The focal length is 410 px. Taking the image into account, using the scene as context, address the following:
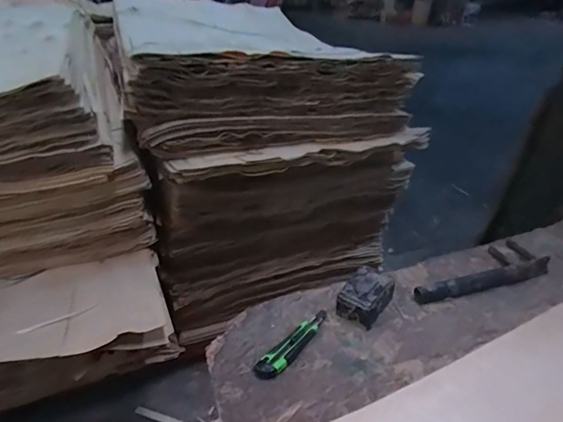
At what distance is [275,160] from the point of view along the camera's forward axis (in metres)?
1.104

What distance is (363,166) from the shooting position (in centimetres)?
131.9

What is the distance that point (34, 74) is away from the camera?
1.019m

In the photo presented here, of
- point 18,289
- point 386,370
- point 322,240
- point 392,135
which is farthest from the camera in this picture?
point 322,240

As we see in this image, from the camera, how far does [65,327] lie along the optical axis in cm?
86.5

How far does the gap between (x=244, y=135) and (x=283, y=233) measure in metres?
0.378

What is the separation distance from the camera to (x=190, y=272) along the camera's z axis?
1300 mm

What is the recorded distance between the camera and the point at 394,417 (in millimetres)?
601

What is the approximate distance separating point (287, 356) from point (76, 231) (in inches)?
27.17

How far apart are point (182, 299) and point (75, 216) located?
45.6 cm

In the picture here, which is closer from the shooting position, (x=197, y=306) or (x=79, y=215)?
(x=79, y=215)

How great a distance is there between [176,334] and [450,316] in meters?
0.973

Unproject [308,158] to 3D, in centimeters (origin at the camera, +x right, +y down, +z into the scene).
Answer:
(7.5, -14.7, 113.8)

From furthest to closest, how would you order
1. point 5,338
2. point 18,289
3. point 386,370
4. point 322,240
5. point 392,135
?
point 322,240
point 392,135
point 18,289
point 5,338
point 386,370

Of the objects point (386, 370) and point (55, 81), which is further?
point (55, 81)

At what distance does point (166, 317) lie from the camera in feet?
2.753

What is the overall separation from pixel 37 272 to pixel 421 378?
3.181ft

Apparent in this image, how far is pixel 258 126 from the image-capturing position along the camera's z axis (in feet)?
3.795

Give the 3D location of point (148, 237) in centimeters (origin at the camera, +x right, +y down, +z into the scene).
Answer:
(-38.3, 7.7, 117.4)

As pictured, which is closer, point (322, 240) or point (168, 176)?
point (168, 176)

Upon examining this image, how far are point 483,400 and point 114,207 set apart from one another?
93.2 centimetres

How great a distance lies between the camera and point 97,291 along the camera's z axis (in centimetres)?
97.6

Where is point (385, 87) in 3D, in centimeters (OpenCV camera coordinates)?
(31.0, -36.6, 121.1)
